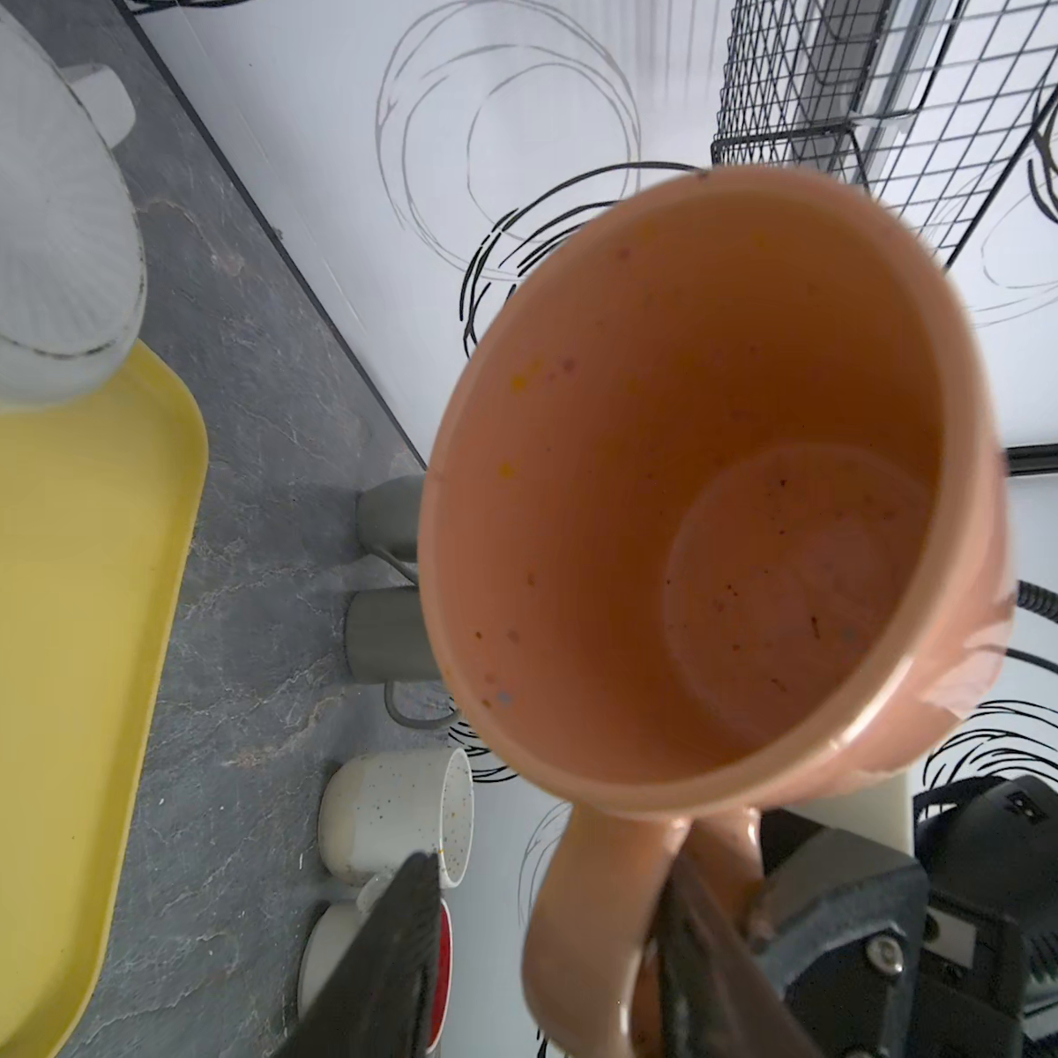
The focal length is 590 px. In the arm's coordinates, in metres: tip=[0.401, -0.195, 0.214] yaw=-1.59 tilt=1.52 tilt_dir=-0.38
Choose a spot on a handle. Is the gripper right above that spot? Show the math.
Handle: at (567, 971)
Going straight down, the gripper lands: left of the picture
Gap right in the picture: about -0.003 m
Gap up in the picture: about -0.012 m
Picture right, in the arm's axes = (cos(yaw), sin(yaw)) = (cos(-1.59), sin(-1.59)) = (-0.019, -1.000)
Picture up, in the arm's axes = (-sin(yaw), cos(yaw)) = (1.000, -0.019)
Move = gap right * picture right + gap up * picture up = -0.003 * (-0.019, -1.000) + (-0.012) * (1.000, -0.019) = (-0.012, 0.003) m
Target = tip + move = (0.401, -0.195) + (-0.012, 0.003) = (0.389, -0.192) m
Distance to move = sqrt((-0.012)^2 + 0.003^2) = 0.012 m
Lined up (within 0.02 m)? 0.012 < 0.02, so yes
